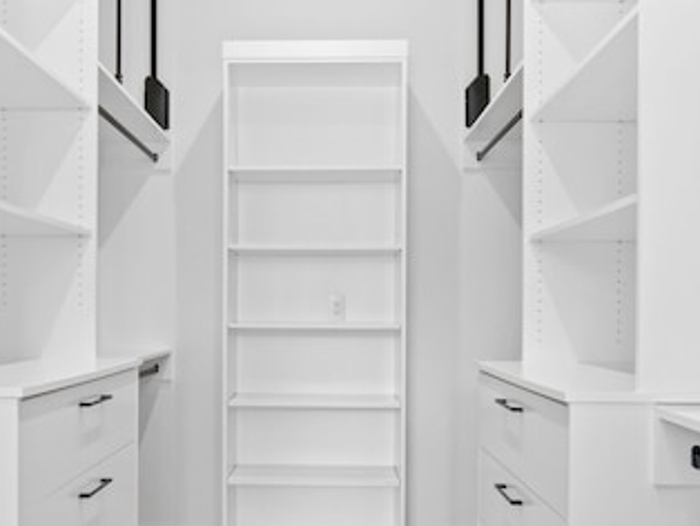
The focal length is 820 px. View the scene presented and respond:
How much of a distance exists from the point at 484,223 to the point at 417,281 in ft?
1.20

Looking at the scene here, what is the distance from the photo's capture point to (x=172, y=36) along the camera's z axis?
345cm

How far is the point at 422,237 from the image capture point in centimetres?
345

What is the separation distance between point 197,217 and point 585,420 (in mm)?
2285

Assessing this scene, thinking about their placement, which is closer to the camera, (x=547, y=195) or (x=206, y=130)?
(x=547, y=195)

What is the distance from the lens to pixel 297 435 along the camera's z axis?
329cm

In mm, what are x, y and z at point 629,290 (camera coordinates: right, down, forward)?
(757, 80, 2271)

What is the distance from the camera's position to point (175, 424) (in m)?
3.35

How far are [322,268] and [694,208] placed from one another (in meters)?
2.00

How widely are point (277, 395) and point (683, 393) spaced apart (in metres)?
2.05

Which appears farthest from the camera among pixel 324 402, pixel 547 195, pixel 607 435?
pixel 324 402

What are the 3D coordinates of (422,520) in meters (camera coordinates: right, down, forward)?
(0.30, 1.07, 3.37)

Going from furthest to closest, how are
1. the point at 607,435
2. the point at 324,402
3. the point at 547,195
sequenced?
the point at 324,402 → the point at 547,195 → the point at 607,435

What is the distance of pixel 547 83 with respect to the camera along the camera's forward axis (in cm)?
228

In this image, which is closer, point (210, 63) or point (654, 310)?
point (654, 310)

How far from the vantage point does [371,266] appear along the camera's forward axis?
337 cm

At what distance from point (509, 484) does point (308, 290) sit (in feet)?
5.15

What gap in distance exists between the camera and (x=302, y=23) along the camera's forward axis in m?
3.49

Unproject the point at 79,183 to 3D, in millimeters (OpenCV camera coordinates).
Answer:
(-747, -216, 2246)

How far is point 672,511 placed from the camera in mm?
1438

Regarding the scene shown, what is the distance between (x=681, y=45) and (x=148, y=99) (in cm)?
215

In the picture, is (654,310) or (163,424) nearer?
(654,310)

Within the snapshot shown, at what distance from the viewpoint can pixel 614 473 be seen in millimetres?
1440
